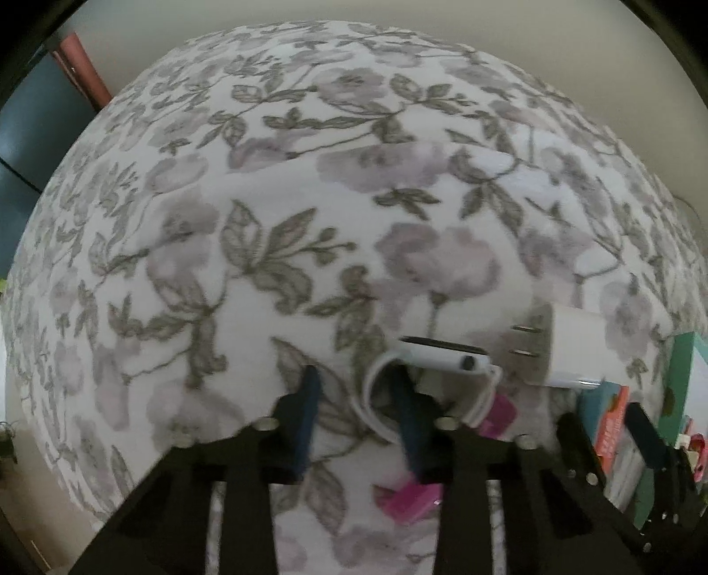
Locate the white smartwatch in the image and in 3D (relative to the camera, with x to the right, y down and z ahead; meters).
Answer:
(443, 356), at (0.033, 0.019, 0.094)

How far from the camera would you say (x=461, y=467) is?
0.06m

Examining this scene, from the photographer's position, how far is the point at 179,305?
0.14 meters

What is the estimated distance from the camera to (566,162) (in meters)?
0.15

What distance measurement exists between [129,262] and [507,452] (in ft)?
0.76

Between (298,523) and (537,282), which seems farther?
(537,282)

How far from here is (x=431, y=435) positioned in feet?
0.25

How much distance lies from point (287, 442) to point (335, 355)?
58mm

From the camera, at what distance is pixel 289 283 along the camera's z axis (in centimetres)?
13.6

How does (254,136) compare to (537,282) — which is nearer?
(537,282)

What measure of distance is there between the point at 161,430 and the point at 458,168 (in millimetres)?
239

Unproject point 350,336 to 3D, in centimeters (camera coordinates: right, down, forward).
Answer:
(-0.1, 1.5, 12.9)

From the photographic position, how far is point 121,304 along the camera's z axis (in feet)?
0.45

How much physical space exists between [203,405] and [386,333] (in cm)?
10.4

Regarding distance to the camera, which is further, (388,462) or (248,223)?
(248,223)

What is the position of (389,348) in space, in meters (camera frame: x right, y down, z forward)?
(0.017, 0.021, 0.127)

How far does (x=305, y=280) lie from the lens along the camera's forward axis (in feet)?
0.45

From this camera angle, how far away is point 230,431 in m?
0.12
